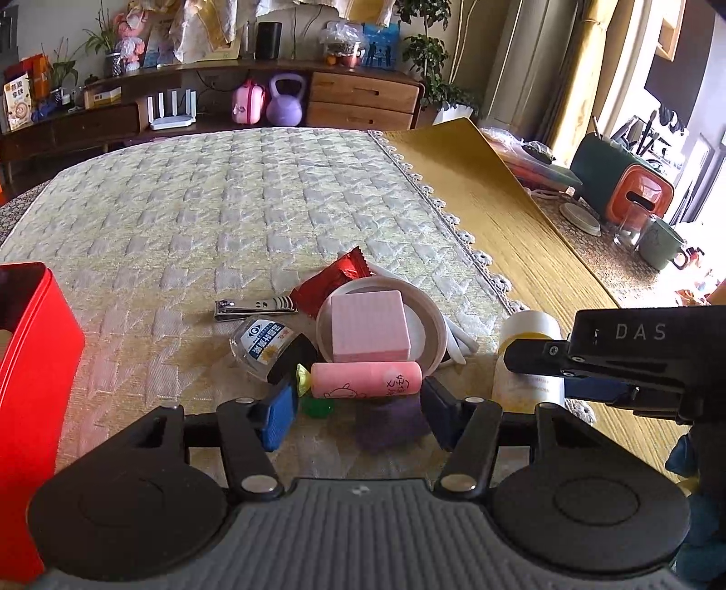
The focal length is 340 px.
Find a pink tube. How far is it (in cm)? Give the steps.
Pixel: (365, 380)
Edge pixels: (366, 362), (366, 398)
Size in pixels = 398 - 362 = 36 px
Real size ~ 1.6 cm
Distance = focal length * real size / size in pixels = 340 * 1.6 / 36 = 15.1 cm
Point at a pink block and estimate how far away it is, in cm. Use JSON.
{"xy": [369, 326], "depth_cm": 18.4}
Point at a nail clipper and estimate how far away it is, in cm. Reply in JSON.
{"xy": [254, 307], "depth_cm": 21.5}
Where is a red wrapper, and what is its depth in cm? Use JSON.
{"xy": [338, 279], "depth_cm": 21.9}
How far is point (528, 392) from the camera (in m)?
0.15
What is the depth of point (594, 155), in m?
0.46
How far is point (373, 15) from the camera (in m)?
1.19
